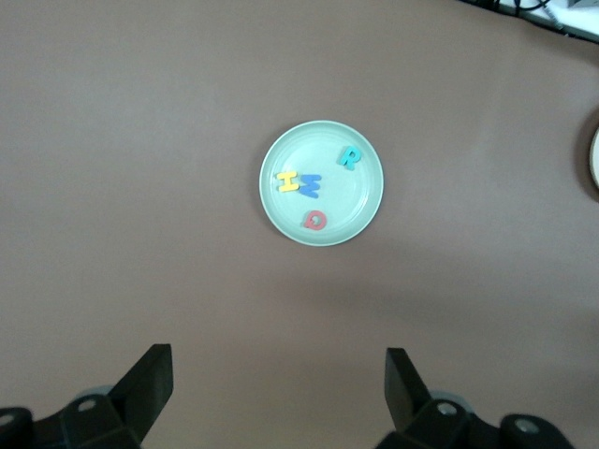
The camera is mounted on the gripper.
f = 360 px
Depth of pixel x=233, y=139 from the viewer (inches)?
It's roughly 23.1 inches from the lens.

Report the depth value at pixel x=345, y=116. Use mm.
Depth: 596 millimetres.

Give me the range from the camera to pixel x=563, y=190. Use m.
Estimated at 0.646 metres.

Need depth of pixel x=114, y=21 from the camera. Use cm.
Approximately 54.9 centimetres.

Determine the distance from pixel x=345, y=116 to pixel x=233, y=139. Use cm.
Approximately 18.8 centimetres.

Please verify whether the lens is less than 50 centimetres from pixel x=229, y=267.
No

